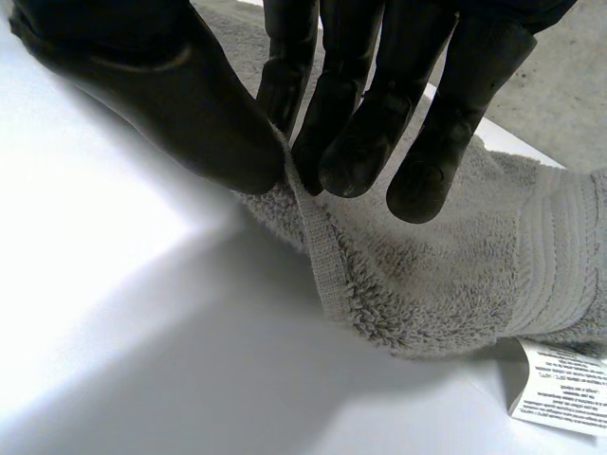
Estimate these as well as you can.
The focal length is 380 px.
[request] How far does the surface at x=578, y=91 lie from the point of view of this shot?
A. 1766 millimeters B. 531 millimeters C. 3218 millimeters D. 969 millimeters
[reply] B
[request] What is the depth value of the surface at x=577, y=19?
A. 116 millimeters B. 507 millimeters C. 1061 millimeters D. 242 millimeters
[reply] B
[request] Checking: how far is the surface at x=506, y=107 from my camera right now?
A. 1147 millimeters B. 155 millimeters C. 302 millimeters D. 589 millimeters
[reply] D
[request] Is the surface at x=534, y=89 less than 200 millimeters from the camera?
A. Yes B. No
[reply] B
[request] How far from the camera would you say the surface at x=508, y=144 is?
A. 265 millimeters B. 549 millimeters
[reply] B
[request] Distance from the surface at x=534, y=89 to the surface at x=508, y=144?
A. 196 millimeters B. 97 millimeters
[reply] B
